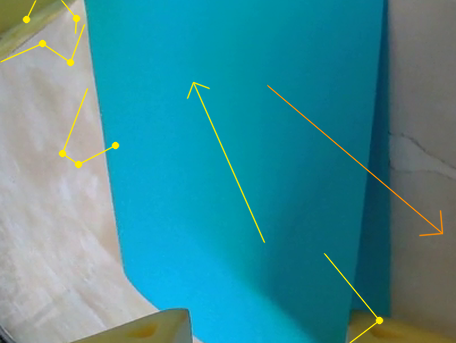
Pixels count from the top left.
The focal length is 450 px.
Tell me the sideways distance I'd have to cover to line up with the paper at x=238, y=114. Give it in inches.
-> left 0.2 inches
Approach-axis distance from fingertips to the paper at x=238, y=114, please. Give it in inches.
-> 1.1 inches
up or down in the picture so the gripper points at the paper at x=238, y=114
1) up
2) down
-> 1
